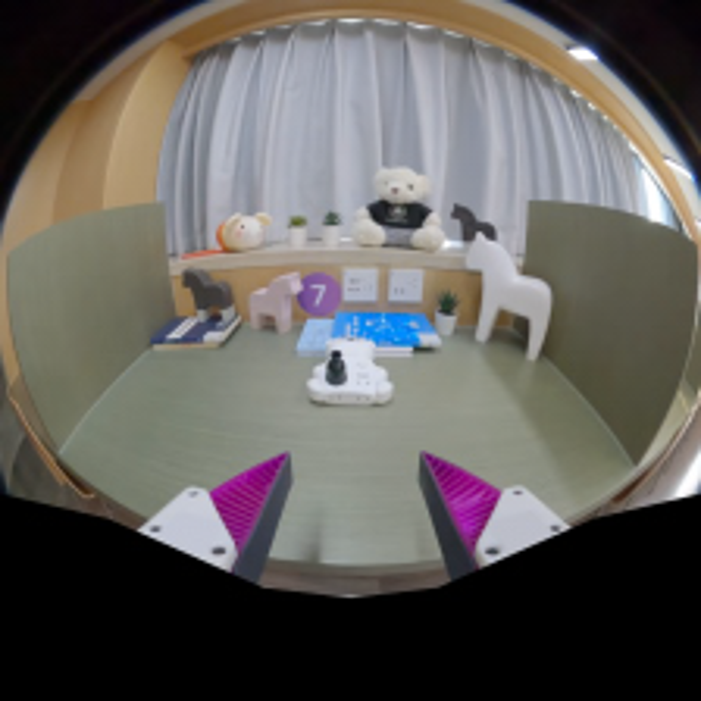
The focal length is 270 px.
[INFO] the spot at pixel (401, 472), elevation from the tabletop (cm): 0.0
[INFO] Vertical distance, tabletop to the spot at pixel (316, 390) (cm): 2.8
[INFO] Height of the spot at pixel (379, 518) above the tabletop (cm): 0.0
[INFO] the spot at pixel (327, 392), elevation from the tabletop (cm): 2.5
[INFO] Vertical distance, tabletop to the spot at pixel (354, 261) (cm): 16.3
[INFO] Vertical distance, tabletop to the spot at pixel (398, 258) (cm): 17.3
